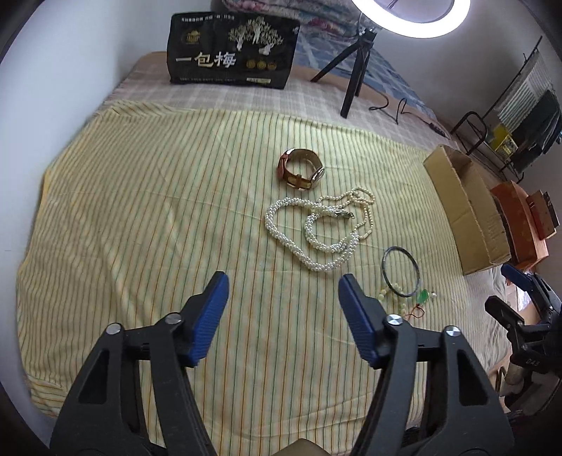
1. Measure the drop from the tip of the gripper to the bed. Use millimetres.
75 millimetres
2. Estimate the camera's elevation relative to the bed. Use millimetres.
203 millimetres
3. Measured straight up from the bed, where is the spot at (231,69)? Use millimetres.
30 millimetres
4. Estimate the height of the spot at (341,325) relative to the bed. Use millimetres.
0 millimetres
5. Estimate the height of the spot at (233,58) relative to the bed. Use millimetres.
51 millimetres
